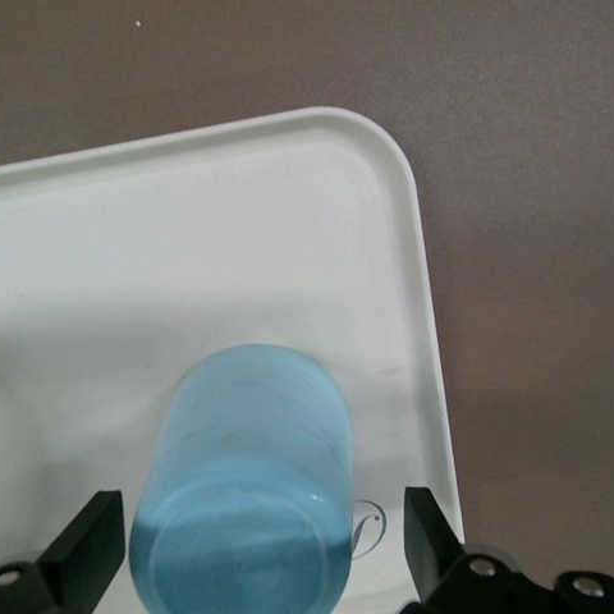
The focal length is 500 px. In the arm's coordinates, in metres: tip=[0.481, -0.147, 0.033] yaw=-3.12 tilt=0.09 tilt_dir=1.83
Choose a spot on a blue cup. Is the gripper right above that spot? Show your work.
Blue cup: pixel (243, 523)
Where the gripper would land: (265, 499)
Error right in the image ≈ -0.003 m
Error up in the image ≈ 0.023 m, after correcting for the viewing angle (in raw pixels, the point is below the landing spot)
Image right, in the arm's axes = (cos(yaw), sin(yaw)) = (cos(-3.12), sin(-3.12)) = (-1.000, -0.022)
Image up, in the arm's axes = (-sin(yaw), cos(yaw)) = (0.022, -1.000)
Move = error right × image right + error up × image up = -0.003 × (-1.000, -0.022) + 0.023 × (0.022, -1.000) = (0.004, -0.023) m
Goal = tip + move = (0.481, -0.147) + (0.004, -0.023) = (0.485, -0.170) m
Distance to move = √(0.004² + (-0.023)²) = 0.023 m
Lined up (within 0.02 m)? 0.023 ≥ 0.02, so no
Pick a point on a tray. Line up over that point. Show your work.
Tray: pixel (58, 287)
Where the gripper would land: (265, 499)
Error right in the image ≈ -0.079 m
Error up in the image ≈ 0.069 m
Image right, in the arm's axes = (cos(yaw), sin(yaw)) = (cos(-3.12), sin(-3.12)) = (-1.000, -0.022)
Image up, in the arm's axes = (-sin(yaw), cos(yaw)) = (0.022, -1.000)
Move = error right × image right + error up × image up = -0.079 × (-1.000, -0.022) + 0.069 × (0.022, -1.000) = (0.081, -0.067) m
Goal = tip + move = (0.481, -0.147) + (0.081, -0.067) = (0.562, -0.214) m
Distance to move = √(0.081² + (-0.067)²) = 0.105 m
Lined up to begin with (within 0.02 m)? 0.105 ≥ 0.02, so no
